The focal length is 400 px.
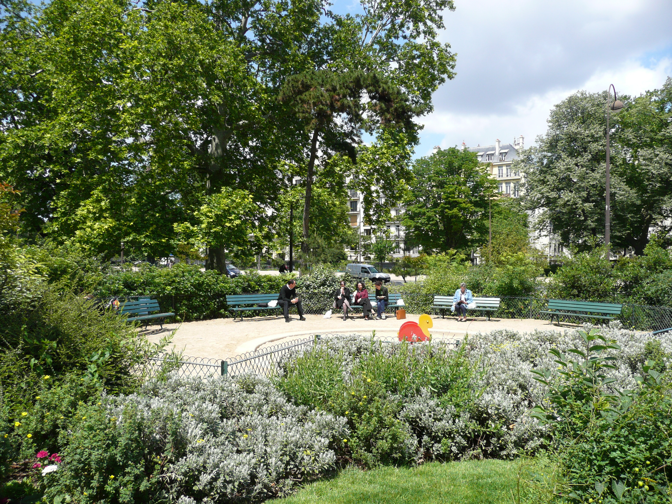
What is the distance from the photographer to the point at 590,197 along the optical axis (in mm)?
30875

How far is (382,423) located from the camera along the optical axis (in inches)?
179

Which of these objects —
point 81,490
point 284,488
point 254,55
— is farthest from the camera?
point 254,55

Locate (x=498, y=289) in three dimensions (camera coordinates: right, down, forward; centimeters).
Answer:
(602, 137, 1499)

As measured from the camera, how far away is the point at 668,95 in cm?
3192

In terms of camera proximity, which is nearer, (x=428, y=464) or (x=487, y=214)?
(x=428, y=464)

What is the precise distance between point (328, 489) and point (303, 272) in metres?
12.8

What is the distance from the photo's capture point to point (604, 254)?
13.7 metres

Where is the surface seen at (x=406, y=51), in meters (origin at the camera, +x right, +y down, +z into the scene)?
(3.35, -9.59, 19.36)

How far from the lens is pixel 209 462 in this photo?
3.65m

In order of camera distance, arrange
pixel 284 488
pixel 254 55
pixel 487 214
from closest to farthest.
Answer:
pixel 284 488 → pixel 254 55 → pixel 487 214

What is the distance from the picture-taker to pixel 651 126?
3152 centimetres

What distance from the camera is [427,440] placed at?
4.50 metres

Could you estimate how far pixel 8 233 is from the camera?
19.2 ft

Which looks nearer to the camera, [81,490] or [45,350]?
[81,490]

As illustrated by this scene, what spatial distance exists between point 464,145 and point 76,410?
65.3m

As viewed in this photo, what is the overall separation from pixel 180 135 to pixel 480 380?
16.3m

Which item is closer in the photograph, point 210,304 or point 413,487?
point 413,487

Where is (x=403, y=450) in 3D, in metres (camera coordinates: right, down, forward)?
(0.73, 2.16, 4.39)

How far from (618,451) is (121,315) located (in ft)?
20.8

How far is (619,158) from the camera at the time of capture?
31.3m

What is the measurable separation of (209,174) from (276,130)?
3.82m

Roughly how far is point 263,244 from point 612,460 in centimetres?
1708
